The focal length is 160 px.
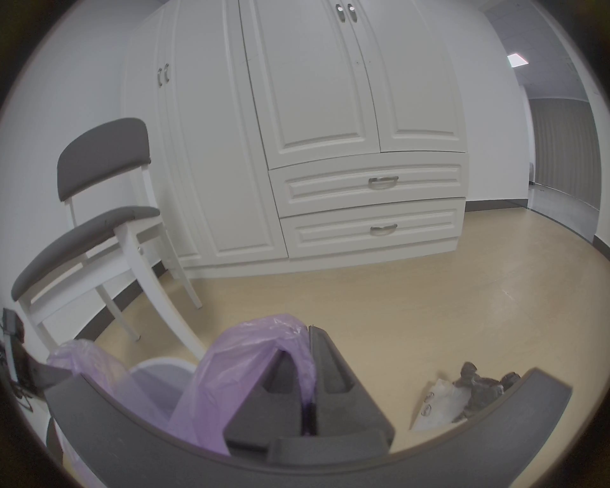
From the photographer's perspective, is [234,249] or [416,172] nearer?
[416,172]

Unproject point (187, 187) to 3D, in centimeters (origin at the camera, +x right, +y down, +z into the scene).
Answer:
(-50.1, -24.2, 59.6)

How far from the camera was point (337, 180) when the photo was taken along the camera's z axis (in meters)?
0.537

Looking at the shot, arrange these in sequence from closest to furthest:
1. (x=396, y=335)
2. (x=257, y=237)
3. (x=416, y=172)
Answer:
(x=396, y=335)
(x=416, y=172)
(x=257, y=237)

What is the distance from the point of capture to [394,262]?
2.174 ft

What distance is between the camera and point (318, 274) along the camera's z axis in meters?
0.697

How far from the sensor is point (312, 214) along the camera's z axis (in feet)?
1.983

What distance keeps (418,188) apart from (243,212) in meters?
0.673

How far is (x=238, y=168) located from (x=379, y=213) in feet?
1.799

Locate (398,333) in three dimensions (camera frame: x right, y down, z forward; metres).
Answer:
(0.251, 0.236, 0.372)

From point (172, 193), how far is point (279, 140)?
538 mm

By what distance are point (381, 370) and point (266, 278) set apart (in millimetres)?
573

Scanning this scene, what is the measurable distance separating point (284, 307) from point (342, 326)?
0.690 feet

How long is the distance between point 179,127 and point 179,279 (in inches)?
32.99

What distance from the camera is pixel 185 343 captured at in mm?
256

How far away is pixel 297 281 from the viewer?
67.9 cm

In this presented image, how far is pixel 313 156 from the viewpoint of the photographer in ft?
1.684

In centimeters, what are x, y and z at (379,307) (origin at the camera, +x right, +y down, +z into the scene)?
(23.3, 19.5, 47.1)

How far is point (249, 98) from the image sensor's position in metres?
0.441

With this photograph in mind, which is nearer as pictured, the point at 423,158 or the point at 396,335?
the point at 396,335

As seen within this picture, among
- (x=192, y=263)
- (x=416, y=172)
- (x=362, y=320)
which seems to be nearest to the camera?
(x=362, y=320)

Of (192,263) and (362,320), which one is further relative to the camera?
(192,263)

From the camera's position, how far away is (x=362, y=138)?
479mm
